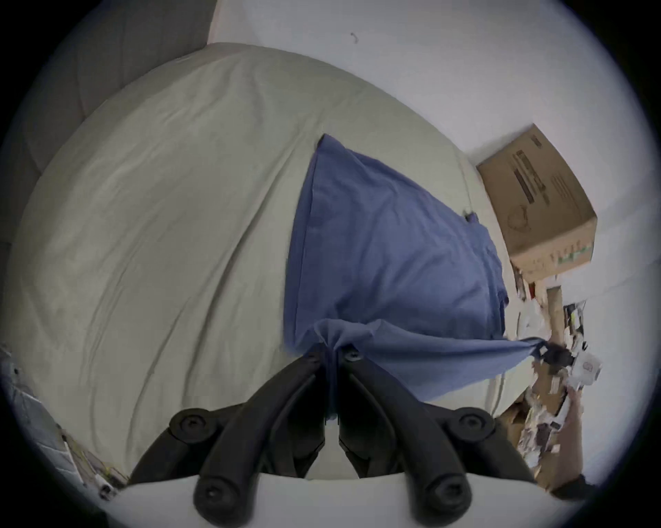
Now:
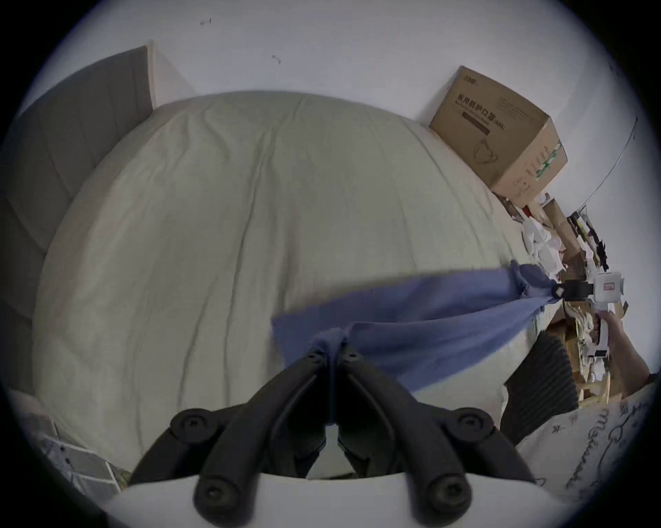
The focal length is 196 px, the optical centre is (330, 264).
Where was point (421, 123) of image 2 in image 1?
[470, 160]
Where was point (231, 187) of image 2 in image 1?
[248, 167]
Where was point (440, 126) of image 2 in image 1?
[487, 172]
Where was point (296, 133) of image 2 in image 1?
[346, 124]
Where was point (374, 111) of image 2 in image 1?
[431, 130]
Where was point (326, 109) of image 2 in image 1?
[385, 109]
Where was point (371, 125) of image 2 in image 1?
[424, 144]
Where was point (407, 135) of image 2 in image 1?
[455, 170]
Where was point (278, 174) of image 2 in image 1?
[308, 170]
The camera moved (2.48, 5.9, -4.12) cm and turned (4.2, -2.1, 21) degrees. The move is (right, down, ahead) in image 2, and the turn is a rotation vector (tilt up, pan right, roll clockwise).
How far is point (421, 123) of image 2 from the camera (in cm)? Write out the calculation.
Same point in image 1: (470, 160)
Lens distortion: too large to triangulate
Depth by eye ≈ 89.6 cm
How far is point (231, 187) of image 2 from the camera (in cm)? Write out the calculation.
Same point in image 1: (248, 167)
Lens distortion: too large to triangulate
Depth by eye ≈ 26.9 cm
